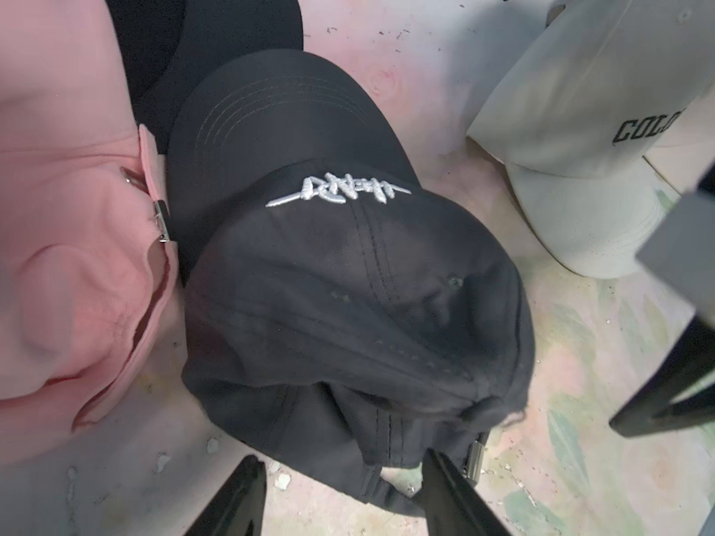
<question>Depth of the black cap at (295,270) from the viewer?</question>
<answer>11.8cm</answer>
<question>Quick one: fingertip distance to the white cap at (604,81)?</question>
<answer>27.5cm</answer>
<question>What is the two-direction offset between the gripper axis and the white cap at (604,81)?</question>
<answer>right by 17.7cm, then up by 11.3cm</answer>
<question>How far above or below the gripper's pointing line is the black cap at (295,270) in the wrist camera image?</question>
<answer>up by 4.0cm</answer>
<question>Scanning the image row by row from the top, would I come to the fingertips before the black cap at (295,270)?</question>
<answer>no</answer>
